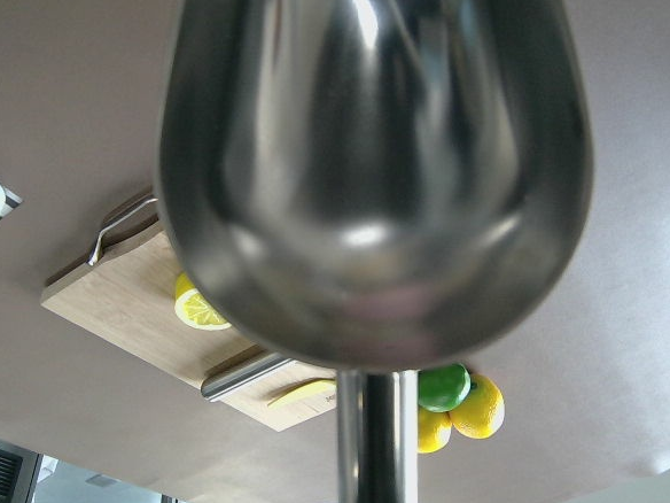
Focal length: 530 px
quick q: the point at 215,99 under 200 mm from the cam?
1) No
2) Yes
2) Yes
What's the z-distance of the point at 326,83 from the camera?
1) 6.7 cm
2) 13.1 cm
2) 13.1 cm
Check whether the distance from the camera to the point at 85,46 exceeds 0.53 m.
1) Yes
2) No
2) No
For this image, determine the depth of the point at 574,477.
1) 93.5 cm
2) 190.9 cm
1) 93.5 cm
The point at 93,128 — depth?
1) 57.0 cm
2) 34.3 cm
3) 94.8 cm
2) 34.3 cm
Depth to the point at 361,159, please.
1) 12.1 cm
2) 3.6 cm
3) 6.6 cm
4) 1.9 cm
1) 12.1 cm
